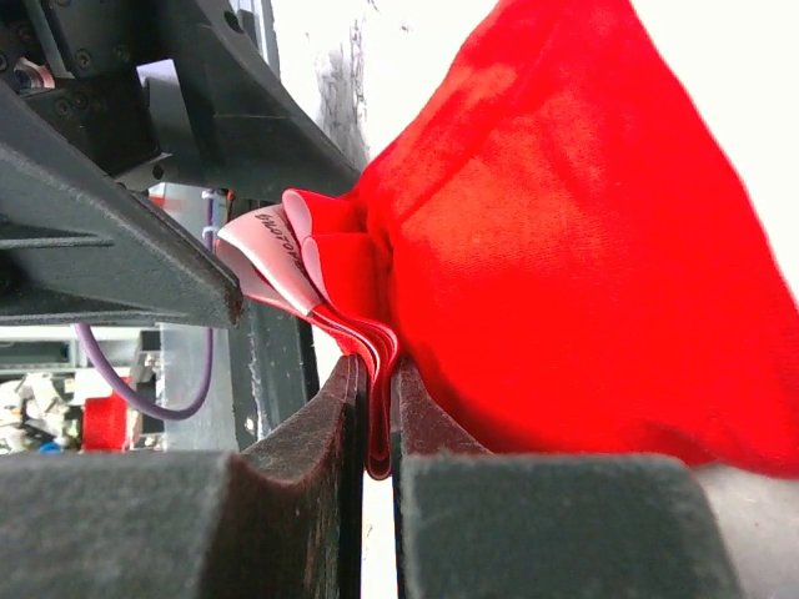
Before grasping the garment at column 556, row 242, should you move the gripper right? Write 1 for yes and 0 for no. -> 1
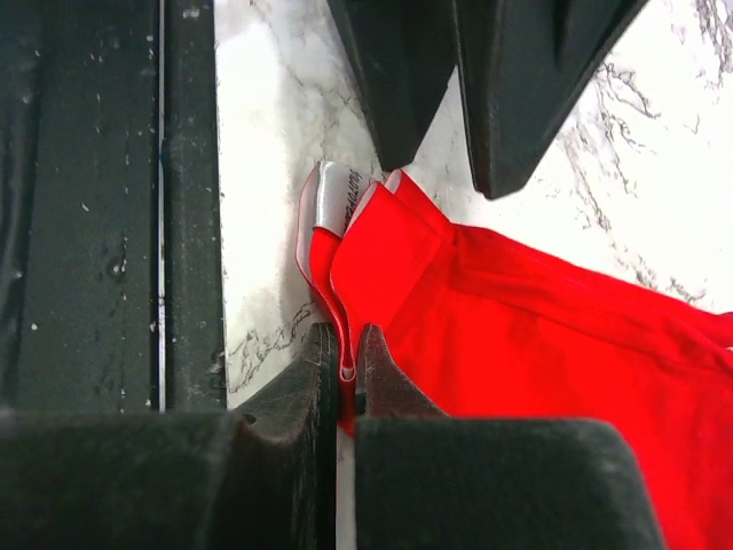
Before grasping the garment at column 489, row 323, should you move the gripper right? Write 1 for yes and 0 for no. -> 1
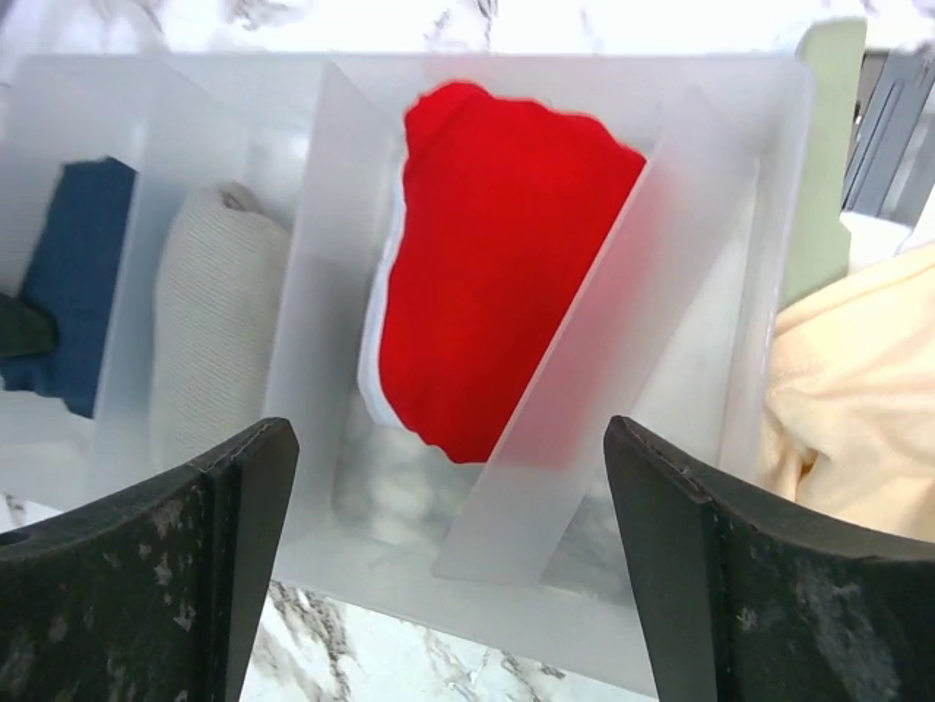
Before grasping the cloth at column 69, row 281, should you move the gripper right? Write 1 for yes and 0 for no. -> 0
